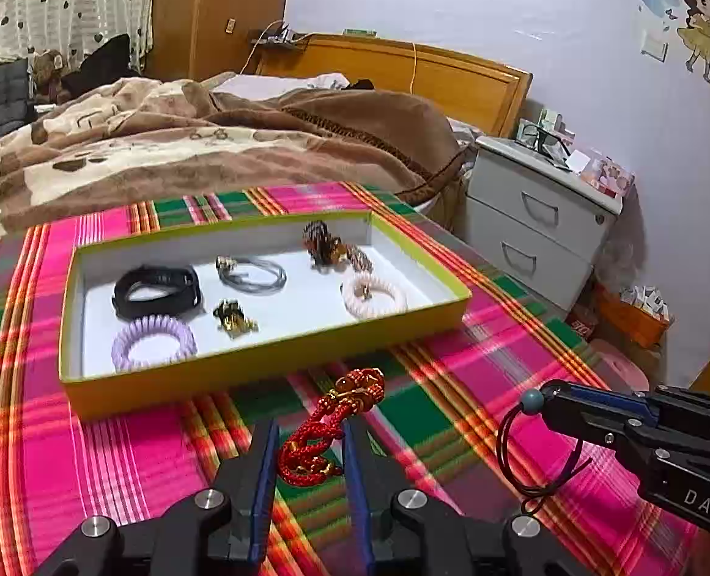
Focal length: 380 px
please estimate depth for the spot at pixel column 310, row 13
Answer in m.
Approx. 1.631 m
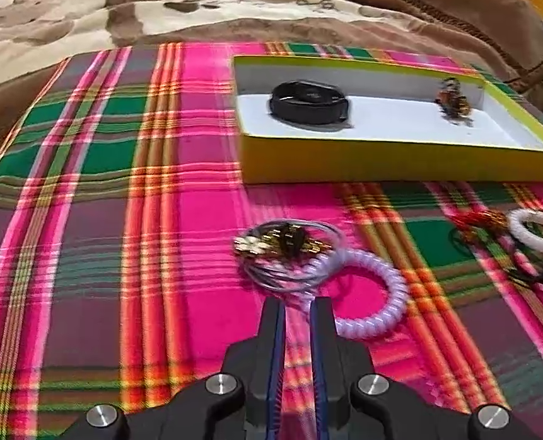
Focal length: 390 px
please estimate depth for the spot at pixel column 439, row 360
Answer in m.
Approx. 0.158 m
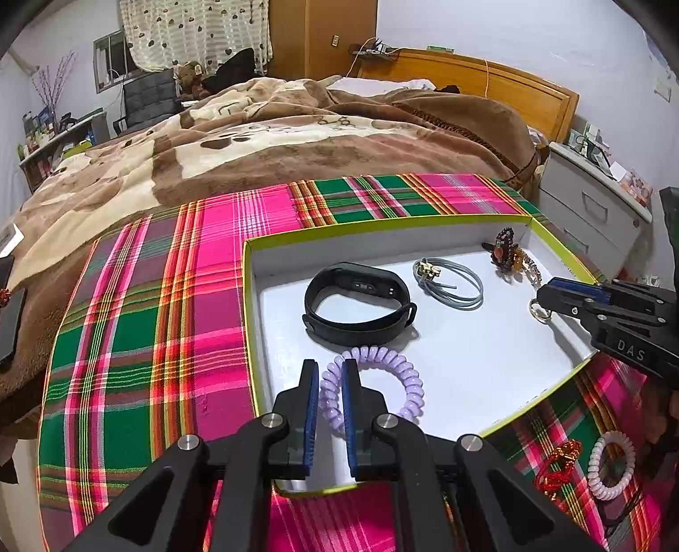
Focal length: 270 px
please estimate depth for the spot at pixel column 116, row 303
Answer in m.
Approx. 0.166 m
